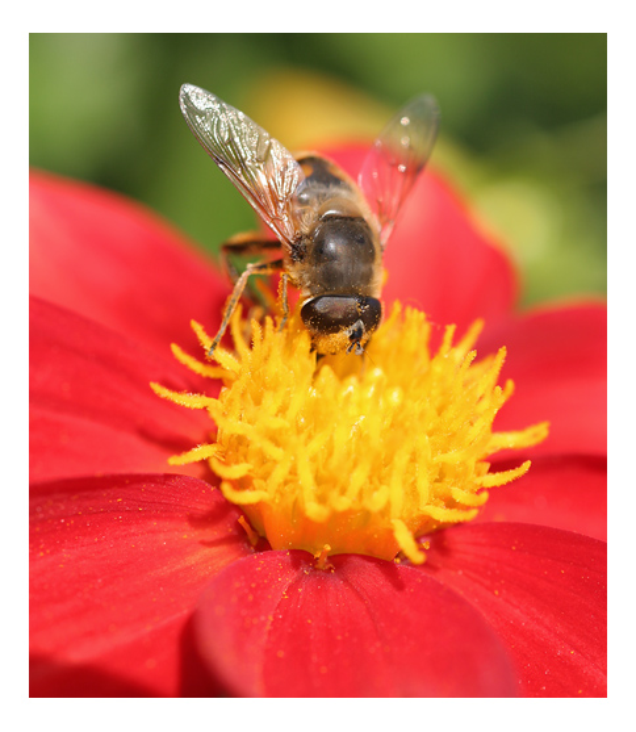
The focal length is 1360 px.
How far is the flower disc florets from me, looking through this camera?
Answer:
7.6 cm
length the flower disc florets please
Answer:
2.2 cm
